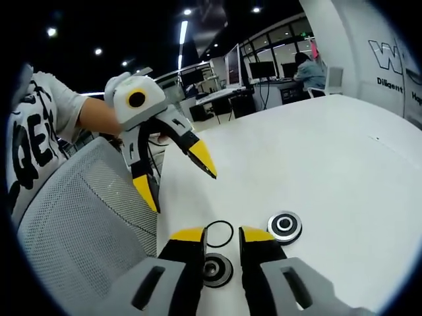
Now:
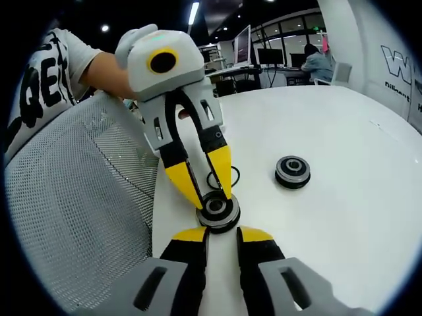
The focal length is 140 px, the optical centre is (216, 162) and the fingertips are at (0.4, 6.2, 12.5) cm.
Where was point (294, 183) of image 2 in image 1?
[286, 242]
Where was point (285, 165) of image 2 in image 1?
[276, 225]
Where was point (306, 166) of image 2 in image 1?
[297, 220]
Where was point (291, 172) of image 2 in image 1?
[282, 232]
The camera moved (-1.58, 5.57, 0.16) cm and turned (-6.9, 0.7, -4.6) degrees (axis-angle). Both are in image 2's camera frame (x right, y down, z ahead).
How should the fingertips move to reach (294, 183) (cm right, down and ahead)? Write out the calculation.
Match in image 1: (286, 242)
Lens distortion: too large to triangulate
Depth by eye ≈ 13.1 cm
Right of the camera ≈ 8.2 cm
Down from the camera ≈ 2.3 cm
Offset = (right, down, depth) - fingertips = (8.2, 2.3, 13.1) - (0.4, 6.2, 12.5) = (7.8, -3.9, 0.6) cm
Would the fingertips close on that exact spot? no
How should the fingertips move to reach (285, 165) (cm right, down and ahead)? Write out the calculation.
Match in image 1: (276, 225)
Lens distortion: too large to triangulate
Depth by eye ≈ 14.5 cm
Right of the camera ≈ 7.7 cm
Down from the camera ≈ 0.4 cm
Offset = (right, down, depth) - fingertips = (7.7, 0.4, 14.5) - (0.4, 6.2, 12.5) = (7.3, -5.8, 2.0) cm
Would the fingertips close on that exact spot? no
